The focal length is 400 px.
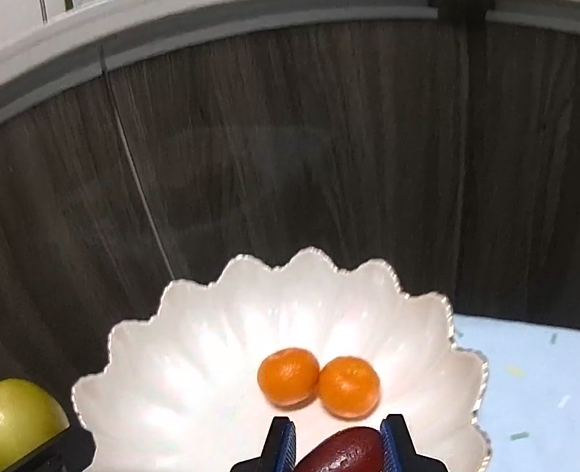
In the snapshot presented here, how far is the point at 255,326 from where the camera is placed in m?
0.34

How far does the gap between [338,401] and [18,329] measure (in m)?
0.42

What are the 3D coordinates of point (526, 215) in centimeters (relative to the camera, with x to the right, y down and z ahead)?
(30.6, -4.0, 45.6)

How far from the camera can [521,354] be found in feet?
0.93

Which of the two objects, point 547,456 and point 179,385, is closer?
point 547,456

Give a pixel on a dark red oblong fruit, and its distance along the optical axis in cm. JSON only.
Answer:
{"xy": [337, 469], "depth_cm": 8.8}

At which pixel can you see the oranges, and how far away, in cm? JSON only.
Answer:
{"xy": [289, 377], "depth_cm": 26.5}

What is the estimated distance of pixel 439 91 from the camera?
489mm

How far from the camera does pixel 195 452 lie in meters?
0.26

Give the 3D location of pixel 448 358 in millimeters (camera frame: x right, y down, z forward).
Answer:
(105, 78, 238)

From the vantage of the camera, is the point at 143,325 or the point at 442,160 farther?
the point at 442,160

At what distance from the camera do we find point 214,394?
30.0 centimetres

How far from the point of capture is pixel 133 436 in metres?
0.26

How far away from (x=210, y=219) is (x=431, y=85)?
332mm

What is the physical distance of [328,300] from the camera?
0.33 meters

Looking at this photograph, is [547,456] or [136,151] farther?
[136,151]

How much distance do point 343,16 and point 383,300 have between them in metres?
0.33

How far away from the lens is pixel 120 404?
10.48 inches

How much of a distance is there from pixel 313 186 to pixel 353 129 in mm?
87
